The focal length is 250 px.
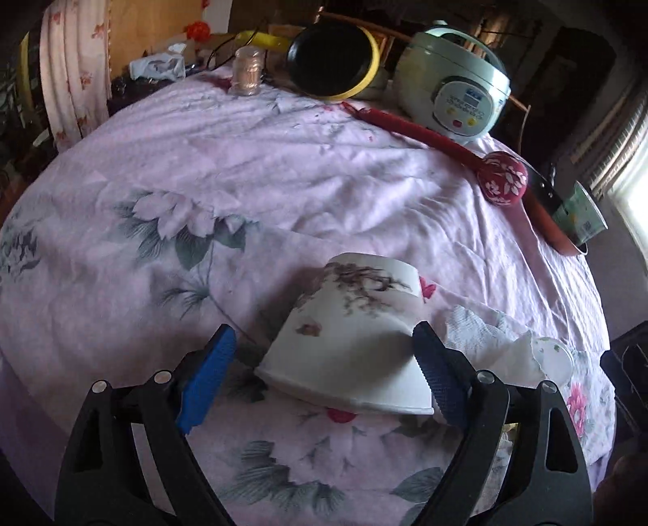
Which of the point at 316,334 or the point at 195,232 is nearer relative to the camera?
the point at 316,334

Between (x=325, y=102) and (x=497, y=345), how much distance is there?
1.249ft

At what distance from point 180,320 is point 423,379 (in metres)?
0.13

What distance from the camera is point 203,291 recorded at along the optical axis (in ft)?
0.43

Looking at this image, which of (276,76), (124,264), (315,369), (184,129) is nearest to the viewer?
(315,369)

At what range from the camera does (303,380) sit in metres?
0.10

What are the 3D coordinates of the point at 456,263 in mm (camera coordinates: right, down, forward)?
(113, 4, 192)

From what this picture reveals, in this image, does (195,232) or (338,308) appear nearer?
(338,308)

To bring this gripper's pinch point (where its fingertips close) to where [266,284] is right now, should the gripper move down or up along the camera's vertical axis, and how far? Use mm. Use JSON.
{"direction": "up", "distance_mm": 20}

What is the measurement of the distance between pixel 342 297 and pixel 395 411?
62 mm

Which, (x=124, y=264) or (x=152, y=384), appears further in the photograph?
(x=124, y=264)

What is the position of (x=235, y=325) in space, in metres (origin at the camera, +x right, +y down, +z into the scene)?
(-0.049, 0.036, 0.126)

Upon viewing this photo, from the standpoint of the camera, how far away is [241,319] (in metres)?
0.13

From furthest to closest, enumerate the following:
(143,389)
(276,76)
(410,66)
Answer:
(276,76) → (410,66) → (143,389)

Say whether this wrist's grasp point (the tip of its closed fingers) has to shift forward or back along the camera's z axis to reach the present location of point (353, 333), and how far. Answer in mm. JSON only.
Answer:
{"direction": "back", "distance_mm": 21}

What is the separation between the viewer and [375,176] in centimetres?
23.8

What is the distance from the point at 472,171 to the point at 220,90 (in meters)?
0.40

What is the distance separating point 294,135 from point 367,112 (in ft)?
0.48

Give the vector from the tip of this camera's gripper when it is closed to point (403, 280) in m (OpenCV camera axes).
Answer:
(0.044, -0.023, 0.002)

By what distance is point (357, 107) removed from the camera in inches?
13.24

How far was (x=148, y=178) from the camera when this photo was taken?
0.530ft

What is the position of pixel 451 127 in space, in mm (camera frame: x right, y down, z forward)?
(213, -221, 338)

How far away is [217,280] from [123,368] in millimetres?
79

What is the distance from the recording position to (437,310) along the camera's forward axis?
0.16 meters

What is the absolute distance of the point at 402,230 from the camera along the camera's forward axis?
0.654 ft

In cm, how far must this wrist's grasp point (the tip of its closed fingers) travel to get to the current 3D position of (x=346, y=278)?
2.7

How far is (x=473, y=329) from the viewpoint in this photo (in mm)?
160
